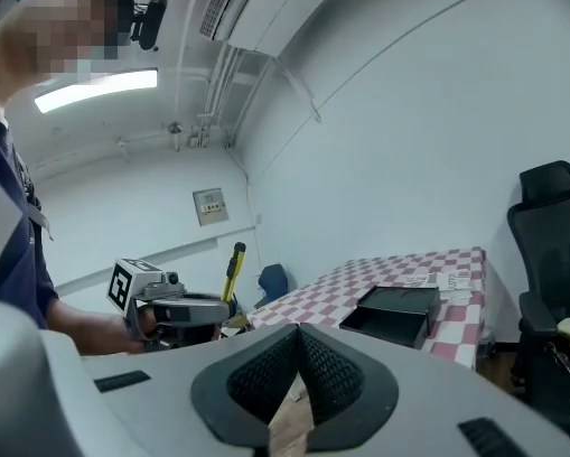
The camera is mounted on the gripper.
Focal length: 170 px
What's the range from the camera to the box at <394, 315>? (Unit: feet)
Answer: 1.3
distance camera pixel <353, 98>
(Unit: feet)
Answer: 3.4
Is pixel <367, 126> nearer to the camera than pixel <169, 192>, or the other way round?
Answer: pixel <367, 126>
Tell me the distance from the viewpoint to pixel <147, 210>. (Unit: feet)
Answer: 6.9
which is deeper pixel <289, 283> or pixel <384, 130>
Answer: pixel <289, 283>
